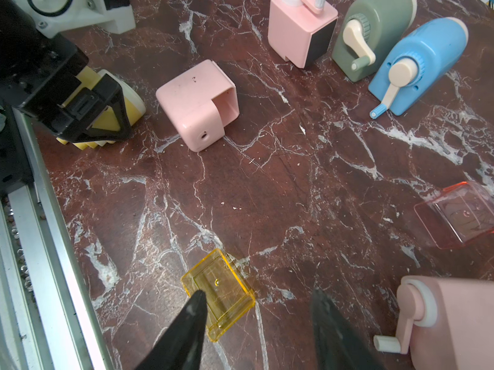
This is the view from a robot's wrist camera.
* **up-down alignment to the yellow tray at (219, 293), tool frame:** Down 10.4 centimeters.
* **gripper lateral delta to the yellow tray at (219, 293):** Left 4.1 centimeters.
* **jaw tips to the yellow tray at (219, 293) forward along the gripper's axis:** 8.2 centimeters.
